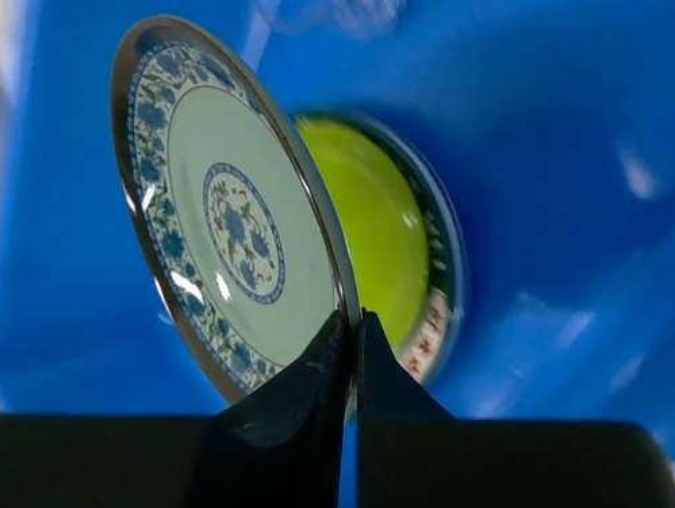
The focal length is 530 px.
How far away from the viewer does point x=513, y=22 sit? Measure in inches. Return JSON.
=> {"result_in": 10.3}
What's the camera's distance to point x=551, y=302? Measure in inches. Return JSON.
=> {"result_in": 10.7}
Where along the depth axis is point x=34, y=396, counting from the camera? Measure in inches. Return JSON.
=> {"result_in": 16.8}
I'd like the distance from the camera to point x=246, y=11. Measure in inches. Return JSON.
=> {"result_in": 14.6}
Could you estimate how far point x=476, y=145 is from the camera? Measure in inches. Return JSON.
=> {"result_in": 11.3}
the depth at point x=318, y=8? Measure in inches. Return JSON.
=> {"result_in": 13.3}
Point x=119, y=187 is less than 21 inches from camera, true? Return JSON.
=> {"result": true}
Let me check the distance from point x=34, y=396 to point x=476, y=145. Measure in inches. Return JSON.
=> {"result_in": 15.0}
